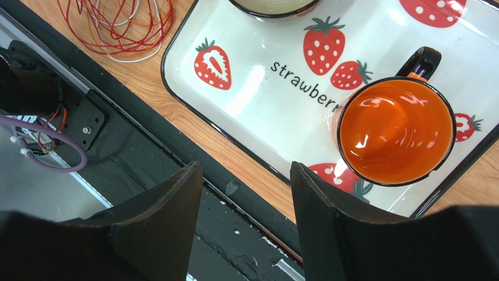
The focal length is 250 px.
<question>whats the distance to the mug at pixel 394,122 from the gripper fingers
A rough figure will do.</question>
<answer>Roughly 21 centimetres</answer>
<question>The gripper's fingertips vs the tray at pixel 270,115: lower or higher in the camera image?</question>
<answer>Lower</answer>
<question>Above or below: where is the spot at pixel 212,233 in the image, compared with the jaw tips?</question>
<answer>Below</answer>
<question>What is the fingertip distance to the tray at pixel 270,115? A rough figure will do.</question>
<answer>Roughly 17 centimetres</answer>
